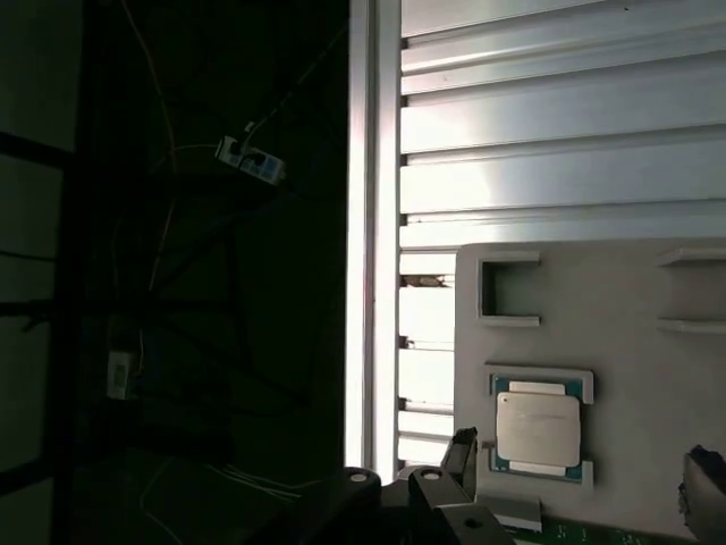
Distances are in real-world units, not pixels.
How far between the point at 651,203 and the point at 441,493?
19.7cm

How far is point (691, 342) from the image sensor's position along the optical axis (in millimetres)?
195

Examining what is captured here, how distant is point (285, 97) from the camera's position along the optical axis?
1.204 metres

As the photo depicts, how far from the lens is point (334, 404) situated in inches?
44.18

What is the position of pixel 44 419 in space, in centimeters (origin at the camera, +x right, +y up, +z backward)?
(-97.8, -42.8, -137.6)

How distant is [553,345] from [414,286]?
0.274 feet

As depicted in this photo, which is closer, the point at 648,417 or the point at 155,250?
the point at 648,417

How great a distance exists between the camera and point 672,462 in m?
0.196

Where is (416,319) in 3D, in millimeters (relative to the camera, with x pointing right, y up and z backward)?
(33, -22, -263)

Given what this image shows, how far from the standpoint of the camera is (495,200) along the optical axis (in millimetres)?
250

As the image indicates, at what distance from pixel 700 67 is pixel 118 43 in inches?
64.84

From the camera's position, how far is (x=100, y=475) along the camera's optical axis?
1.356m

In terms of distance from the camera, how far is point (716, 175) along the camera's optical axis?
21.7cm

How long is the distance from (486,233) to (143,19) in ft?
5.186

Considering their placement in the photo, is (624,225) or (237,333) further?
(237,333)

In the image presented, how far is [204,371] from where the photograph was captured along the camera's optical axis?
4.096 feet

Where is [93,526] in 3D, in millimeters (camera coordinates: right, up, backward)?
(-820, -751, -1363)

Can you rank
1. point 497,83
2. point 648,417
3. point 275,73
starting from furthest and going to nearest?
point 275,73 → point 497,83 → point 648,417

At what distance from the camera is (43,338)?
4.474 ft

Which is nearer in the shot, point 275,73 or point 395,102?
point 395,102

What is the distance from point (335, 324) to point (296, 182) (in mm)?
385

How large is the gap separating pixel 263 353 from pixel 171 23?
3.413 feet

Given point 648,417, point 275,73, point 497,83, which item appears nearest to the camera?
point 648,417
